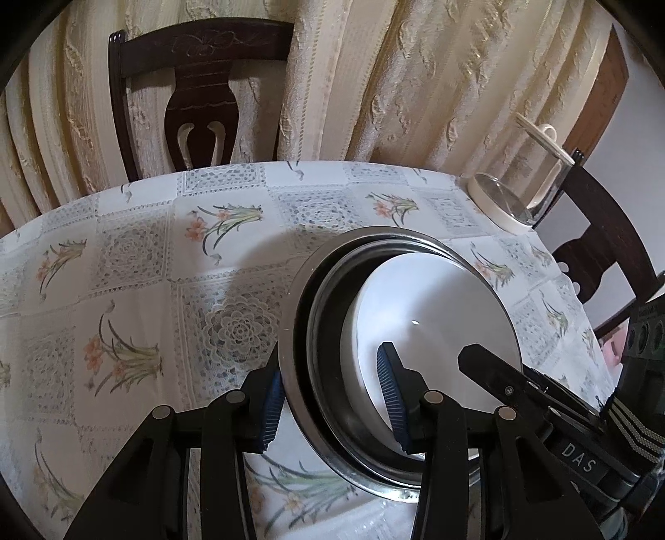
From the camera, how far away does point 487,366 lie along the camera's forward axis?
115 mm

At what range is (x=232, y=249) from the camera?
0.207 meters

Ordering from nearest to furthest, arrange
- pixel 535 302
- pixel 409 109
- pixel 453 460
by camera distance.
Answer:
pixel 453 460 < pixel 535 302 < pixel 409 109

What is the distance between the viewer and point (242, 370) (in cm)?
15.5

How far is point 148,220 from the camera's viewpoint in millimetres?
200

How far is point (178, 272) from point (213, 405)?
0.487 feet

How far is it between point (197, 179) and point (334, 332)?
0.769 ft

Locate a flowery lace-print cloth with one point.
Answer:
[137,266]

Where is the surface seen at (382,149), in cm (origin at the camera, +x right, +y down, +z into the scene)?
(14.7, -39.1, 67.2)

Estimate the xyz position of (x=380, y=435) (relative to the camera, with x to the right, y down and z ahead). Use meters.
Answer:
(0.019, 0.063, 0.091)

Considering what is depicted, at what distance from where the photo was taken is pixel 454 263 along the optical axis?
0.147 m

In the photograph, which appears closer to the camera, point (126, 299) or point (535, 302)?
point (126, 299)

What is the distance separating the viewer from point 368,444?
9.0 centimetres

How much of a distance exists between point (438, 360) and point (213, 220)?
22.5 cm

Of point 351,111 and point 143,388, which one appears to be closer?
point 143,388

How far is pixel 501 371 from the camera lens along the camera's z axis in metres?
0.107

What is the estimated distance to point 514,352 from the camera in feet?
0.430

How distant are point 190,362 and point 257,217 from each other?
0.487ft

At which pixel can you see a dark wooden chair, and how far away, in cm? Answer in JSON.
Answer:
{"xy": [195, 96], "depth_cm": 33.8}
